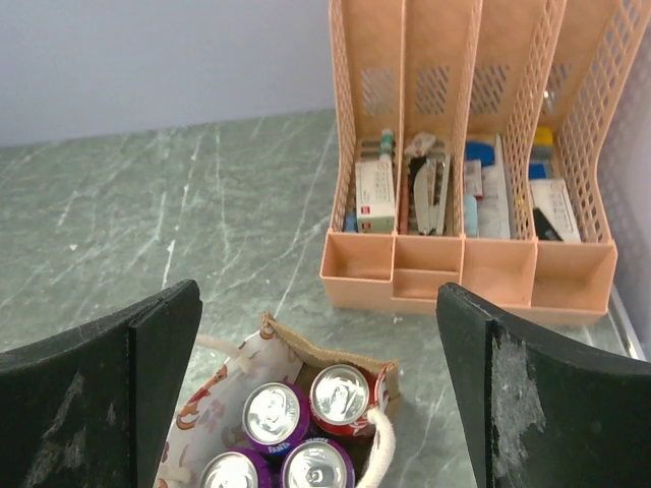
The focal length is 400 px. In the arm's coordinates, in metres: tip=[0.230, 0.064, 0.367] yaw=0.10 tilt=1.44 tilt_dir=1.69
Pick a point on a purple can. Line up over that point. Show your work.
Purple can: pixel (273, 412)
Spot straight below the gripper: (372, 403)
Gap right in the image ≈ -0.092 m
Gap up in the image ≈ -0.005 m
Image right, in the arm's axes = (cos(yaw), sin(yaw)) = (cos(0.10), sin(0.10)) = (0.995, 0.100)
Image up, in the arm's axes = (-sin(yaw), cos(yaw)) = (-0.100, 0.995)
Move = gap right * image right + gap up * image up = -0.092 * (0.995, 0.100) + (-0.005) * (-0.100, 0.995) = (-0.091, -0.014) m
New position = tip + move = (0.230, 0.064) + (-0.091, -0.014) = (0.139, 0.050) m
Distance to move = sqrt((-0.091)^2 + (-0.014)^2) = 0.092 m
Lined up before the move (within 0.02 m)? 0.092 >= 0.02, so no
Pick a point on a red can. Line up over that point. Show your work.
Red can: pixel (341, 395)
Spot straight below the gripper: (372, 403)
Gap right in the image ≈ -0.028 m
Gap up in the image ≈ 0.008 m
Image right, in the arm's axes = (cos(yaw), sin(yaw)) = (cos(0.10), sin(0.10)) = (0.995, 0.100)
Image up, in the arm's axes = (-sin(yaw), cos(yaw)) = (-0.100, 0.995)
Move = gap right * image right + gap up * image up = -0.028 * (0.995, 0.100) + 0.008 * (-0.100, 0.995) = (-0.029, 0.005) m
New position = tip + move = (0.230, 0.064) + (-0.029, 0.005) = (0.201, 0.069) m
Distance to move = sqrt((-0.029)^2 + 0.005^2) = 0.029 m
Lined up before the move (within 0.02 m)? 0.029 >= 0.02, so no
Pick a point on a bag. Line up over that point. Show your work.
Bag: pixel (226, 401)
Spot straight below the gripper: (372, 403)
Gap right in the image ≈ -0.143 m
Gap up in the image ≈ 0.007 m
Image right, in the arm's axes = (cos(yaw), sin(yaw)) = (cos(0.10), sin(0.10)) = (0.995, 0.100)
Image up, in the arm's axes = (-sin(yaw), cos(yaw)) = (-0.100, 0.995)
Move = gap right * image right + gap up * image up = -0.143 * (0.995, 0.100) + 0.007 * (-0.100, 0.995) = (-0.143, -0.007) m
New position = tip + move = (0.230, 0.064) + (-0.143, -0.007) = (0.087, 0.057) m
Distance to move = sqrt((-0.143)^2 + (-0.007)^2) = 0.143 m
Lined up before the move (within 0.02 m)? 0.143 >= 0.02, so no
